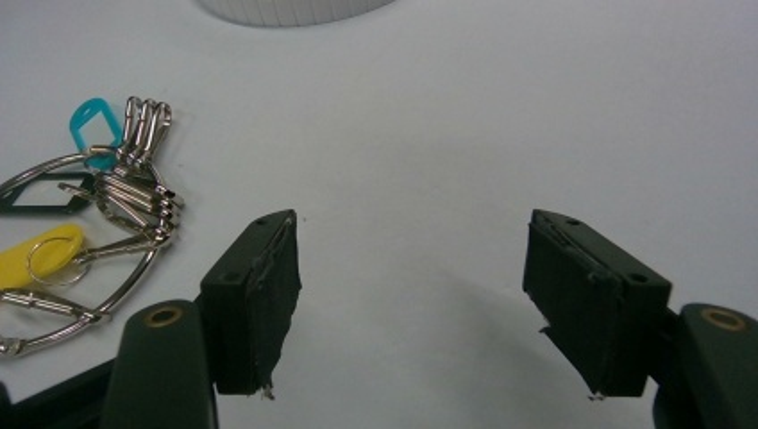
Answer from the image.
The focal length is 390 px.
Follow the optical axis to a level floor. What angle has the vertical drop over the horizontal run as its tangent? 58 deg
